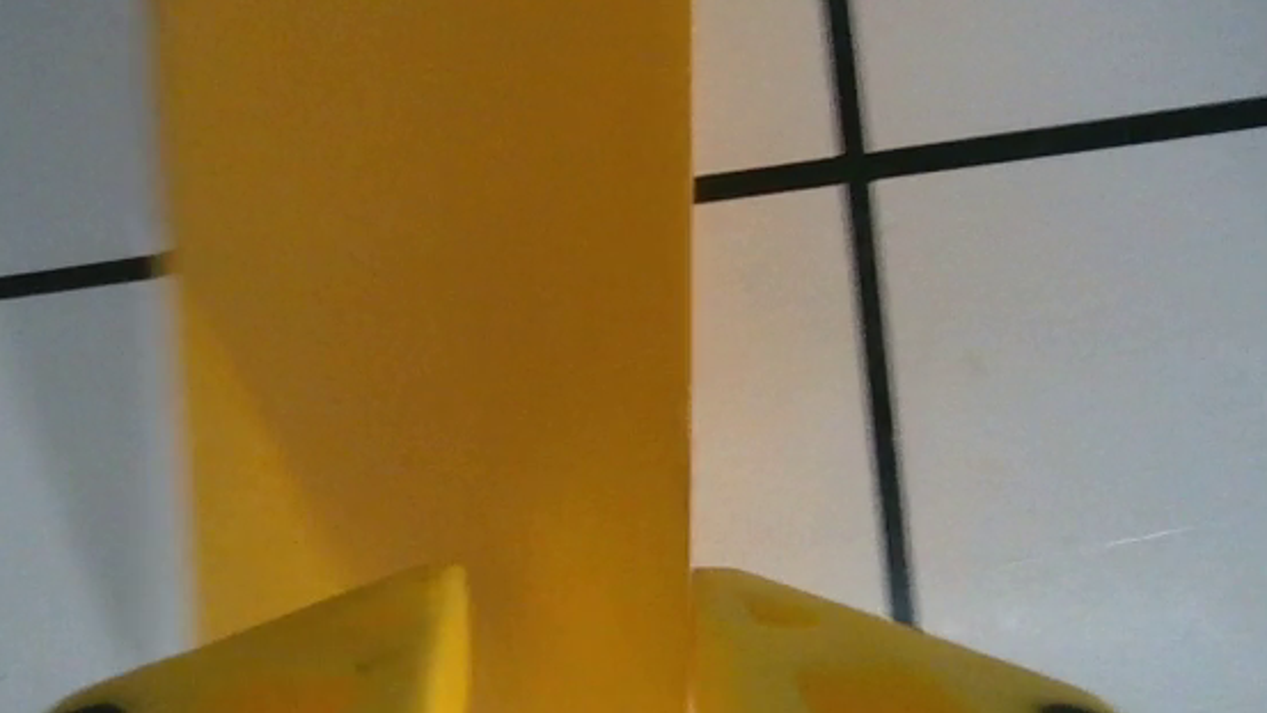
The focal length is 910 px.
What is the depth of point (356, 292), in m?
0.138
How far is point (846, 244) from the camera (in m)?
0.127
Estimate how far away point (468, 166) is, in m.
0.132
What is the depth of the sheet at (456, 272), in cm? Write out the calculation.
True size: about 8.0 cm
Endpoints: (179, 272), (690, 272)
Size in the image = 690 - 179 = 511 px
Distance from the camera = focal length * true size / size in the image = 910 * 8.0 / 511 = 14.2 cm
